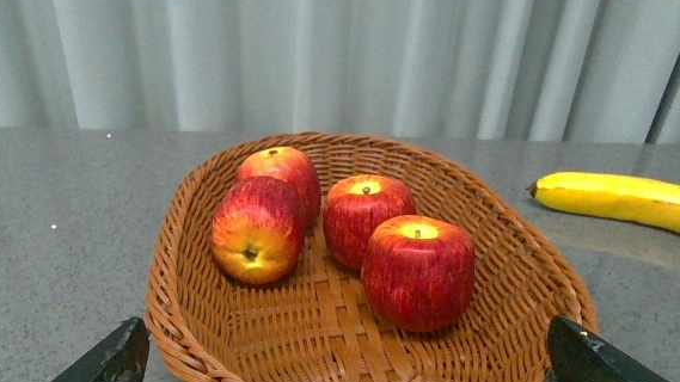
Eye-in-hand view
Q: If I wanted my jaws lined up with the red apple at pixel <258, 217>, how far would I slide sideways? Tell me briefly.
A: 3.3cm left.
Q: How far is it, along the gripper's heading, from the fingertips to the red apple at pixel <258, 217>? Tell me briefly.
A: 19.4cm forward.
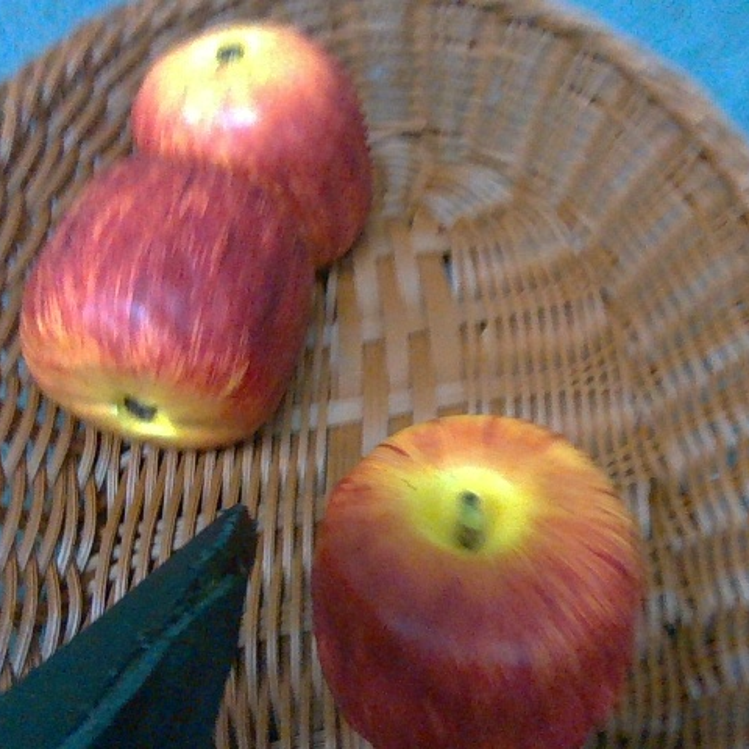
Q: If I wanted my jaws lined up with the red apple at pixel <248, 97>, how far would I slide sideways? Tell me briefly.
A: 5.9cm left.
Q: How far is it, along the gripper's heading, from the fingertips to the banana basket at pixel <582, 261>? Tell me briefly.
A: 15.0cm forward.
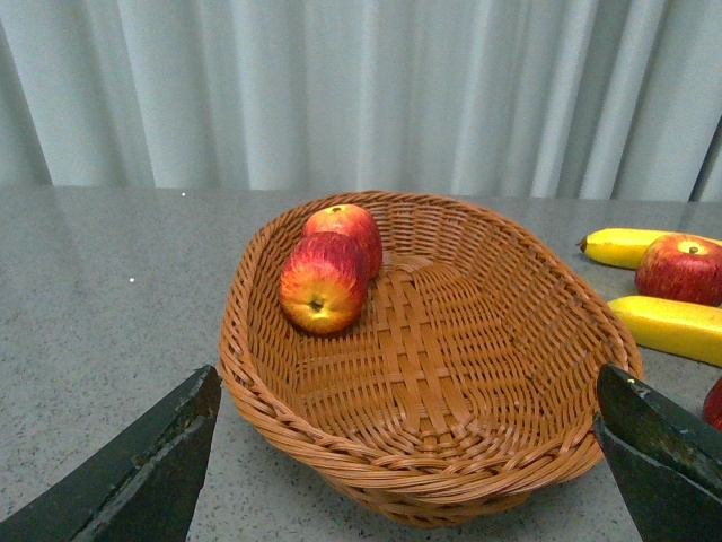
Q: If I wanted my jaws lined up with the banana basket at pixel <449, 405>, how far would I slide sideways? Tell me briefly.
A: 4.8cm right.
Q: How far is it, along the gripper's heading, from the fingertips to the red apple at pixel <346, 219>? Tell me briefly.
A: 26.9cm forward.
